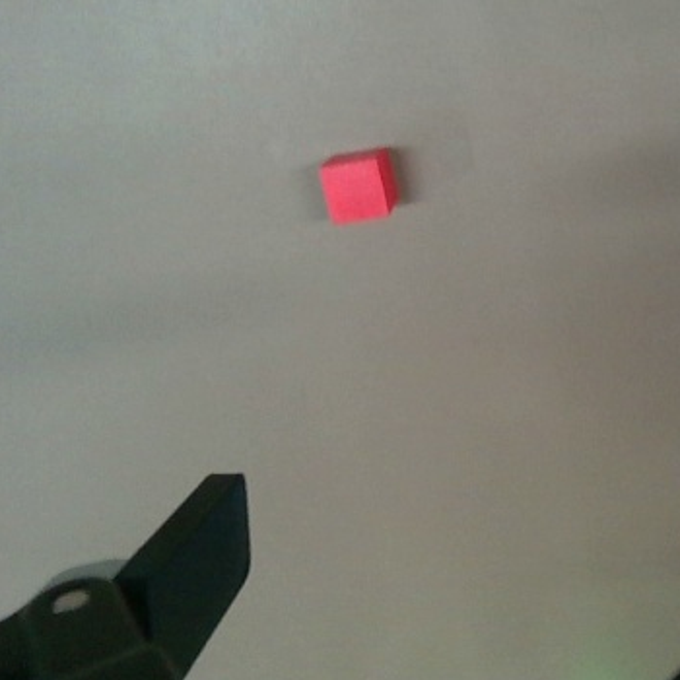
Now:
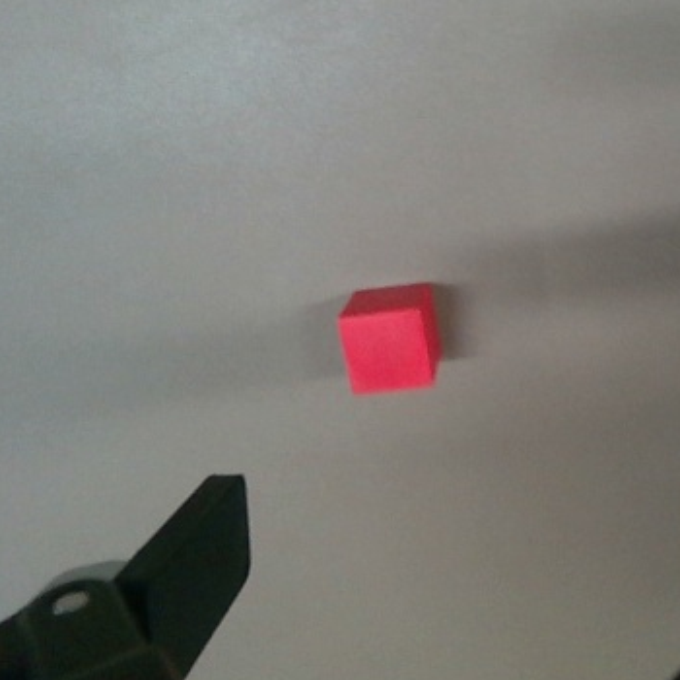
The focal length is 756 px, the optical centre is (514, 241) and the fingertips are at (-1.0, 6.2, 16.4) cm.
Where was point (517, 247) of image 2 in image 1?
[448, 117]
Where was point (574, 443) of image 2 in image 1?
[500, 261]
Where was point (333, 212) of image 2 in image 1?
[312, 97]
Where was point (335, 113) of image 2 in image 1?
[310, 23]
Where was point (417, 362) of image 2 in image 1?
[376, 197]
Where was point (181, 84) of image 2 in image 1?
[198, 6]
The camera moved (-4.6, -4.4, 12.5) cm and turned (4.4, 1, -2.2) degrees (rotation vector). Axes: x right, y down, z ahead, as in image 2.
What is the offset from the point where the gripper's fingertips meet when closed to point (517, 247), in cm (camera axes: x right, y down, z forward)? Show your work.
Same point in image 1: (448, 117)
Lens distortion: small
With the camera's turn undone = (448, 117) rotated by (-4.4, -1, 2.2) degrees = (439, 173)
Parallax in x = 439 - 517 = -78 px
Pixels from centre = 439 - 514 = -75 px
Depth = (focal length * move right - pixels from centre * move ahead) / parallax = (756 * (-4.6) - (-75) * 12.5) / (-78) = (-3477.6 - (-937.5)) / (-78) = -2540.1 / (-78) = 32.6 cm
Right of the camera = (x - centre x) * depth / focal length = (517 - 514) * 32.6 / 756 = 0.1 cm
Down from the camera = (y - centre y) * depth / focal length = (247 - 241) * 32.6 / 756 = 0.3 cm
Offset = (right, down, depth) - fingertips = (0.1, 0.3, 32.6) - (-1.0, 6.2, 16.4) = (1.1, -5.9, 16.2) cm
Between the fingers? no
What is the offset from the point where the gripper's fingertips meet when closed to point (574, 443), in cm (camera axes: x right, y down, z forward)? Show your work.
Same point in image 1: (500, 261)
Lens distortion: small
With the camera's turn undone = (500, 261) rotated by (-4.4, -1, 2.2) degrees = (485, 319)
Parallax in y = 319 - 443 = -124 px
Pixels from centre = 319 - 241 = 78 px
Depth = (focal length * move down - pixels from centre * move ahead) / parallax = (756 * (-4.4) - 78 * 12.5) / (-124) = (-3326.4 - 975) / (-124) = -4301.4 / (-124) = 34.7 cm
Right of the camera = (x - centre x) * depth / focal length = (574 - 514) * 34.7 / 756 = 2.8 cm
Down from the camera = (y - centre y) * depth / focal length = (443 - 241) * 34.7 / 756 = 9.3 cm
Offset = (right, down, depth) - fingertips = (2.8, 9.3, 34.7) - (-1.0, 6.2, 16.4) = (3.8, 3.1, 18.3) cm
Between the fingers? no
